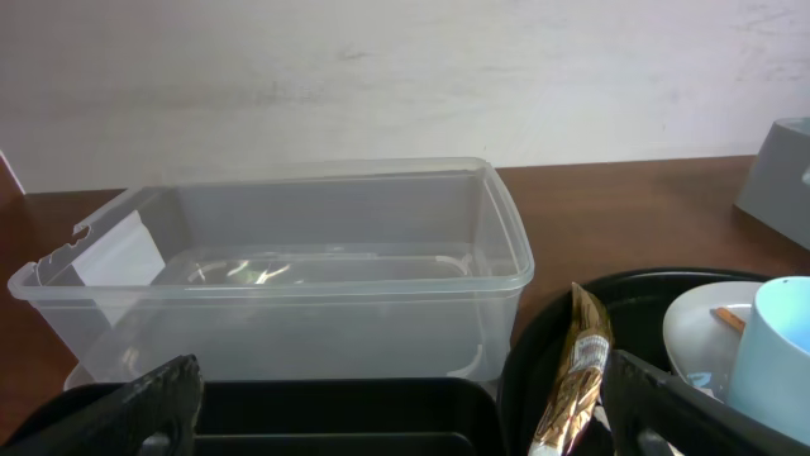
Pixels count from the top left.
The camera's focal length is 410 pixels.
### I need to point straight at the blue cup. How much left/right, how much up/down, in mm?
196 to the right, 101 down

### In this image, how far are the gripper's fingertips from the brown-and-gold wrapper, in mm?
230

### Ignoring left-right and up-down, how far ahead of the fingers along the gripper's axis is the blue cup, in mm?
89

